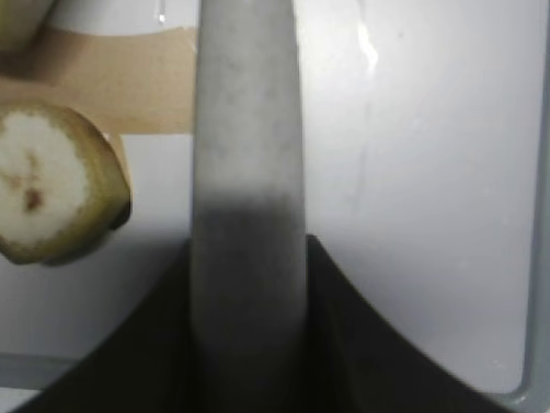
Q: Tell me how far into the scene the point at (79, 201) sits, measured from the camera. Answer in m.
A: 0.110
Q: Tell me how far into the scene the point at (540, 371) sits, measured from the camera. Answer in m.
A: 0.124
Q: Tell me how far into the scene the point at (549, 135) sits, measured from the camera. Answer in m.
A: 0.120
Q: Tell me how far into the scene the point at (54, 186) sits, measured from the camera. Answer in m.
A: 0.110
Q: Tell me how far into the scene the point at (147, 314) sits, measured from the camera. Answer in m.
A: 0.086
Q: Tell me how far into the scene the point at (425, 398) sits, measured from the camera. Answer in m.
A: 0.063
